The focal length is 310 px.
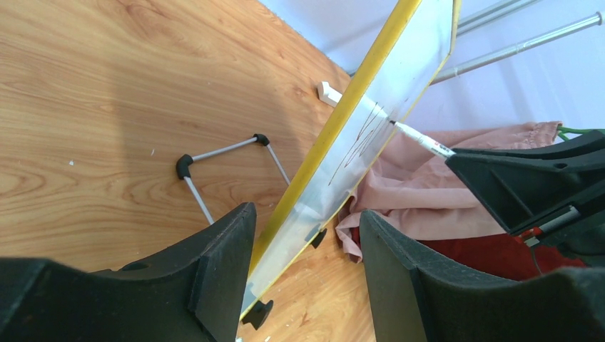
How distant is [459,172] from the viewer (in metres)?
0.269

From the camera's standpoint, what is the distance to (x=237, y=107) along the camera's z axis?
0.385 meters

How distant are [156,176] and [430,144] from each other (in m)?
0.240

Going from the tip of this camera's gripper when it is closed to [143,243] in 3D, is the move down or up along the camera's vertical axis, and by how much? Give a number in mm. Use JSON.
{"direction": "down", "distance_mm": 35}

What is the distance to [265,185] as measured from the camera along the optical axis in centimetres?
39.1

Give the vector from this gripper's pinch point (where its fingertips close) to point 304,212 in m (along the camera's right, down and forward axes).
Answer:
(-0.001, 0.001, 0.010)

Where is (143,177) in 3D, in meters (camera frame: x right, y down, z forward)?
(-0.134, 0.003, 0.250)

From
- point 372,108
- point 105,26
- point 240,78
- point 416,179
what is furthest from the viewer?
point 416,179

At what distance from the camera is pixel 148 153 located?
10.19 inches

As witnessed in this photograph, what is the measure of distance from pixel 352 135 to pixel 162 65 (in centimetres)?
24.2

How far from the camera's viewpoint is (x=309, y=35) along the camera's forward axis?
698mm

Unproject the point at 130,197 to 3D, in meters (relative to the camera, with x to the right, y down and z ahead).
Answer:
(-0.137, 0.018, 0.235)

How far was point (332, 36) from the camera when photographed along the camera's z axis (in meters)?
0.727

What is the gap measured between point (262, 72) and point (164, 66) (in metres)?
0.187

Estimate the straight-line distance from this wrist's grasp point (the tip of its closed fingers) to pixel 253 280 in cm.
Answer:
4.9

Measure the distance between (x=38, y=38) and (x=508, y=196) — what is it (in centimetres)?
37.6

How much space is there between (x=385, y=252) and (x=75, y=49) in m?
0.266

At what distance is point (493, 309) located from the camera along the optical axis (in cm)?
4.7

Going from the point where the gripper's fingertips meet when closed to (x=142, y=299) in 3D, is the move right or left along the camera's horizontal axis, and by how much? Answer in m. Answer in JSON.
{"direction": "left", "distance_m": 0.027}

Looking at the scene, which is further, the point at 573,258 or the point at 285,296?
the point at 285,296

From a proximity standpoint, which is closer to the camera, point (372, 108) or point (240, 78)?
point (372, 108)

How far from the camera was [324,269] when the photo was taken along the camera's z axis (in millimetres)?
462

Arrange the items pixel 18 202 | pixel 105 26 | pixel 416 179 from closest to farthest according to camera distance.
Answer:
pixel 18 202
pixel 105 26
pixel 416 179

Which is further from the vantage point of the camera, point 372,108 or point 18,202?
point 18,202

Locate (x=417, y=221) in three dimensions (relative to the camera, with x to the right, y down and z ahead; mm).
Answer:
(178, 78, 501)

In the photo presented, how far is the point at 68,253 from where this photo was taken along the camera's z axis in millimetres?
192

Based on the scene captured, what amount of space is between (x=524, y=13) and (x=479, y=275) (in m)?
0.925
